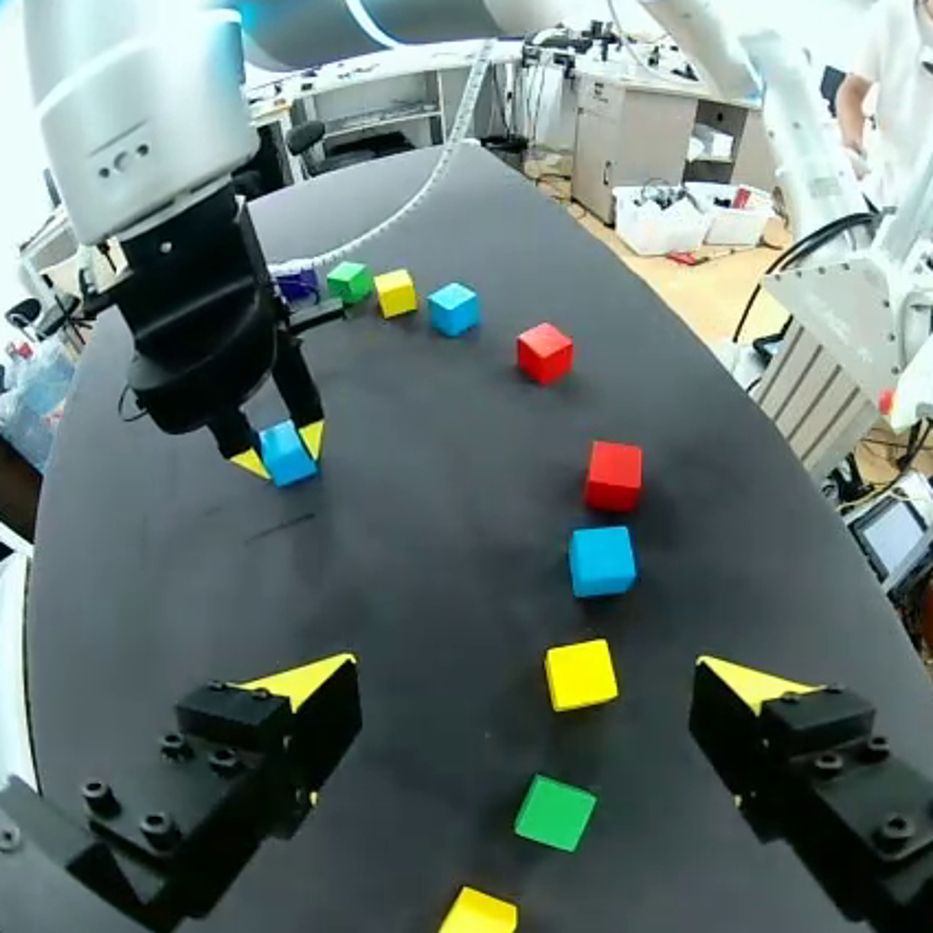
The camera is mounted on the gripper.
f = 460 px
Input: How far back from the lens is the blue cube at (602, 556)?
Output: approximately 24.4 cm
Input: Find the true width of the blue cube at (602, 556).
Output: approximately 3.4 cm
Input: Which of these two is further from the camera: the yellow cube at (578, 670), the red cube at (543, 347)?
Output: the red cube
